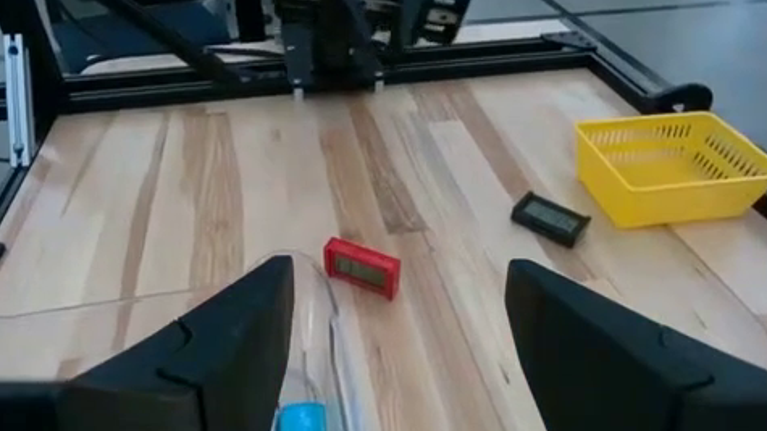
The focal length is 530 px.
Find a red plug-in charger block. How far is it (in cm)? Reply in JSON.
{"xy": [357, 265], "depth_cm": 42.2}
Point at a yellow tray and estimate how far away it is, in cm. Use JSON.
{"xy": [672, 170], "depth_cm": 55.2}
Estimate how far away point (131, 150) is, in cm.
60.3
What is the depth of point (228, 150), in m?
0.597
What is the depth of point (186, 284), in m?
0.442
